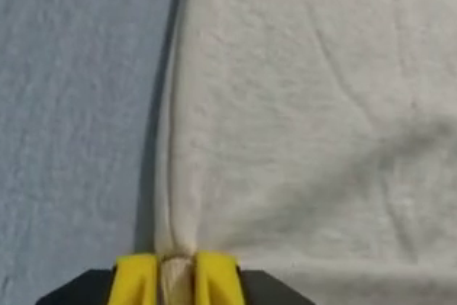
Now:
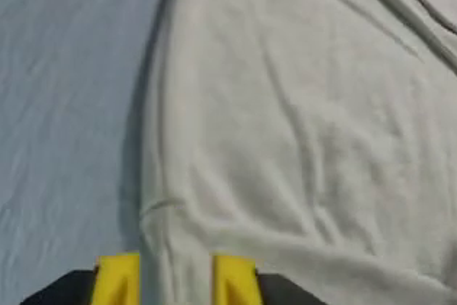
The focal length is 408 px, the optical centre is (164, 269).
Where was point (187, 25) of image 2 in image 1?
[215, 4]
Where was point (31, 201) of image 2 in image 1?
[39, 264]
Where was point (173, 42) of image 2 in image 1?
[199, 29]
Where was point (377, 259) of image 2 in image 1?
out of view
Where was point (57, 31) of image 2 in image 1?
[51, 39]
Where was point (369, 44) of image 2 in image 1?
[437, 1]
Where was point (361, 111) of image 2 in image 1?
[444, 84]
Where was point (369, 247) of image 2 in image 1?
out of view
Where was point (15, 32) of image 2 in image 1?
out of view
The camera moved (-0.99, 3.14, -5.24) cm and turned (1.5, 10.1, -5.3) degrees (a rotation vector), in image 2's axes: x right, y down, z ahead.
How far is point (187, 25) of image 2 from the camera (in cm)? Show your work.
Same point in image 1: (215, 4)
Lens distortion: too large to triangulate
Estimated depth ≈ 24.0 cm
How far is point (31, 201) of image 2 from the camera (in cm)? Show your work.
Same point in image 1: (39, 264)
Lens distortion: too large to triangulate
Estimated depth ≈ 20.4 cm
